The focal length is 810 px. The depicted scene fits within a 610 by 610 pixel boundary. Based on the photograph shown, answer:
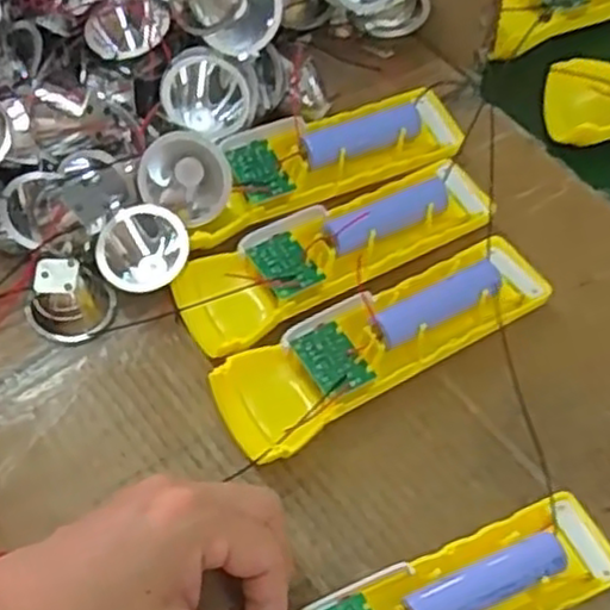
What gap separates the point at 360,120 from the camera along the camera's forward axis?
16.69 inches

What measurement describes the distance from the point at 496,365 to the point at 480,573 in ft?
0.366

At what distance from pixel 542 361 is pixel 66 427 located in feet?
0.727

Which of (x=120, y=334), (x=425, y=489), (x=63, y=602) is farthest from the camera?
(x=120, y=334)

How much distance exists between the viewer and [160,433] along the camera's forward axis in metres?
0.362

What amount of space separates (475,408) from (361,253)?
0.294ft

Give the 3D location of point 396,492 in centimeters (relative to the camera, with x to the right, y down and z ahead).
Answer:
(4.0, 8.3, 34.8)

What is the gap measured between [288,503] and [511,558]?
0.096 metres

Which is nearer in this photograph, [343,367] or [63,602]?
[63,602]

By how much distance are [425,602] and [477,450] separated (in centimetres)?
8.7

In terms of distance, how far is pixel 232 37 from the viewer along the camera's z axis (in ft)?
1.394

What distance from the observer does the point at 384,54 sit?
0.483 meters

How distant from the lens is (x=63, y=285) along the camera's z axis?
1.217 ft

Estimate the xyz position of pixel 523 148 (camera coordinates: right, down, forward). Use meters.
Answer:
(0.113, -0.078, 0.451)

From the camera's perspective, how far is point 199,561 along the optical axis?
0.851 feet

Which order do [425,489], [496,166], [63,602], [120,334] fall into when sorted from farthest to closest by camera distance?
1. [496,166]
2. [120,334]
3. [425,489]
4. [63,602]

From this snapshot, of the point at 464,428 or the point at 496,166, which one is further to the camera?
the point at 496,166

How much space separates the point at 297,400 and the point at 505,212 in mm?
148

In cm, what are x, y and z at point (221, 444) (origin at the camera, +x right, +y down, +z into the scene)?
(-3.9, 6.5, 36.1)

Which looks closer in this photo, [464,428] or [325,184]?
[464,428]

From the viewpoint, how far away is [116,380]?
378 millimetres

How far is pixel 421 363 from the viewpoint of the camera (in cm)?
36.2

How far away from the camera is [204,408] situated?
37.1 centimetres
